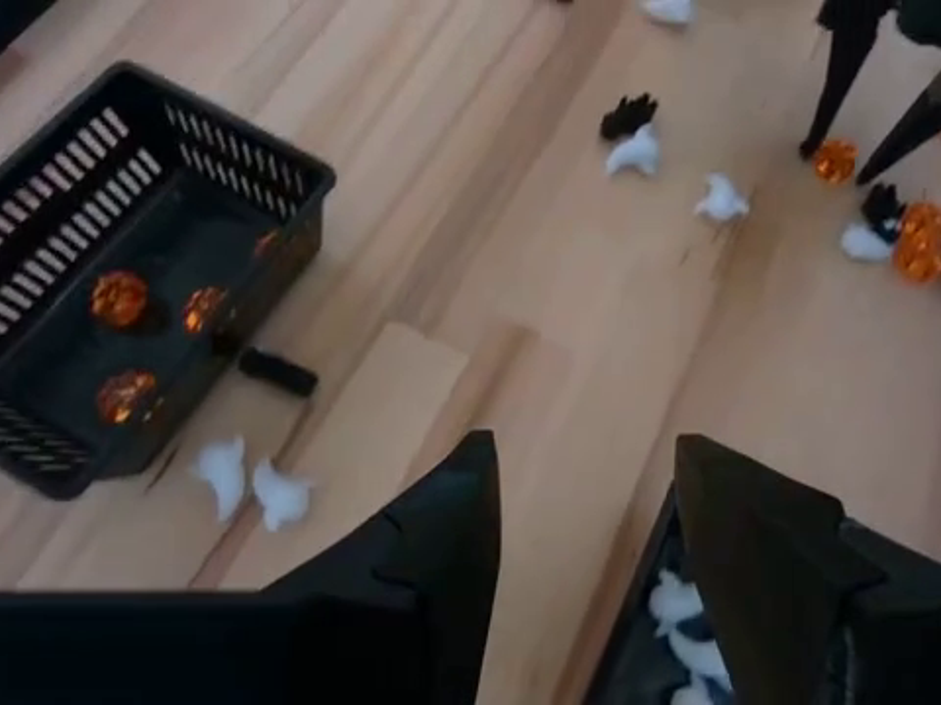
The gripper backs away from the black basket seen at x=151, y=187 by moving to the right.
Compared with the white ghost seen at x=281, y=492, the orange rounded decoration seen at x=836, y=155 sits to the right in the photo.
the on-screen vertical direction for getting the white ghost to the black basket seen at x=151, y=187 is up
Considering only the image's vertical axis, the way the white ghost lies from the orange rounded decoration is down.
